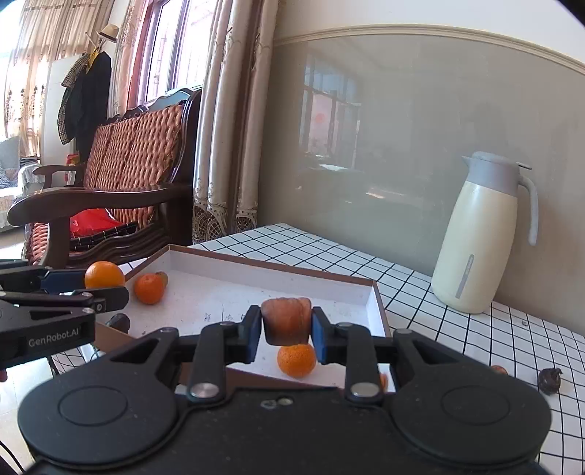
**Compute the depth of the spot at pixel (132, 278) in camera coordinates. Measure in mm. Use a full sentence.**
The camera sees the spot at pixel (132, 278) at a depth of 330 mm.

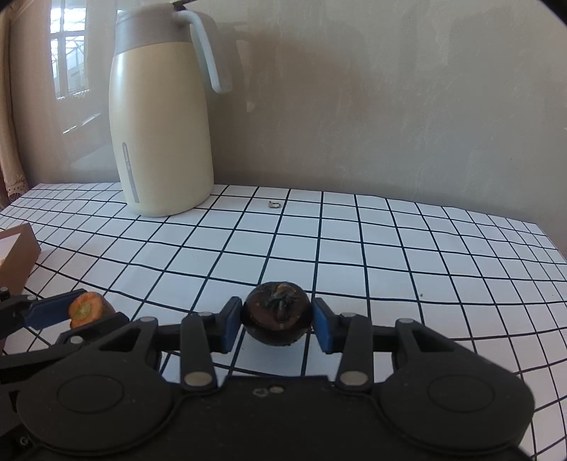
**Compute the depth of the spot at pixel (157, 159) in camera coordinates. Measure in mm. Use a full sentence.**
The camera sees the spot at pixel (157, 159) at a depth of 274 mm.

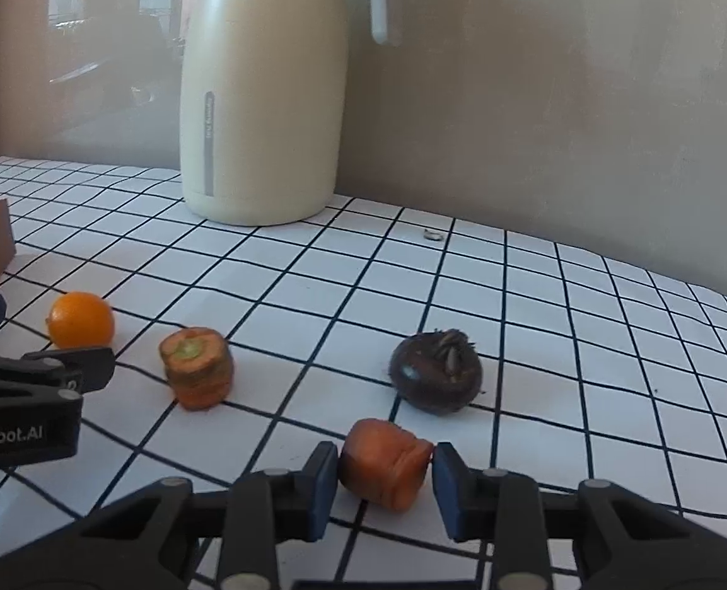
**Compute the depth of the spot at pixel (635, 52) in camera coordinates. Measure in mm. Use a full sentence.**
The camera sees the spot at pixel (635, 52) at a depth of 324 mm.

